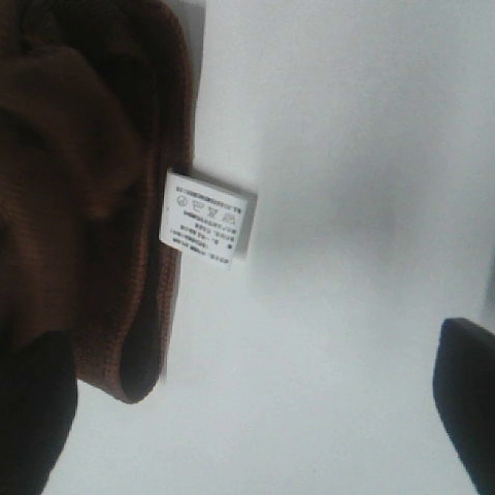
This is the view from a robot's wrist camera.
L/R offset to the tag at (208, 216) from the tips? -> Left by 1.2 centimeters
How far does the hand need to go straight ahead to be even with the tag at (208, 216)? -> 5.6 centimeters
